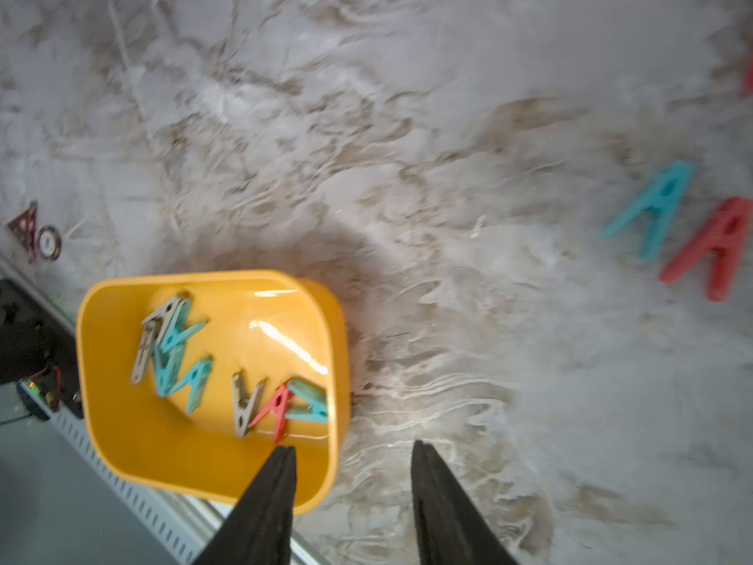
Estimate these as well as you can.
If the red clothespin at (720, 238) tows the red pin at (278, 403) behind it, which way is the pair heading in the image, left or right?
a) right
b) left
a)

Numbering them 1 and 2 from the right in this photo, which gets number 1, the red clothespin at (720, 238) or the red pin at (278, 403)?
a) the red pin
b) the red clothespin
b)

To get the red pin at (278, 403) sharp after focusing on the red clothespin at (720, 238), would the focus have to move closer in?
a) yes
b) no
b)

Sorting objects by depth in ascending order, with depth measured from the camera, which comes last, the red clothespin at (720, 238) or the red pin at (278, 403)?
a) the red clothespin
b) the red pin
b)

